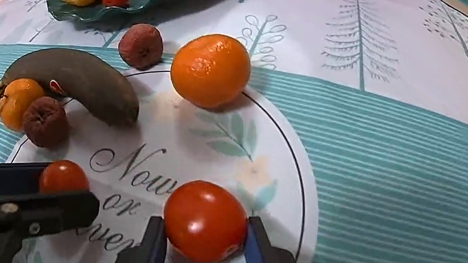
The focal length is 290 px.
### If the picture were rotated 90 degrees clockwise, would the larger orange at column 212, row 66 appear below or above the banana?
Below.

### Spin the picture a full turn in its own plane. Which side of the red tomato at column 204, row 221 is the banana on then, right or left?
Left.

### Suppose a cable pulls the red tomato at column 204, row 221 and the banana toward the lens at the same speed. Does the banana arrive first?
No.

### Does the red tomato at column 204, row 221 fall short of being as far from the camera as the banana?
Yes.

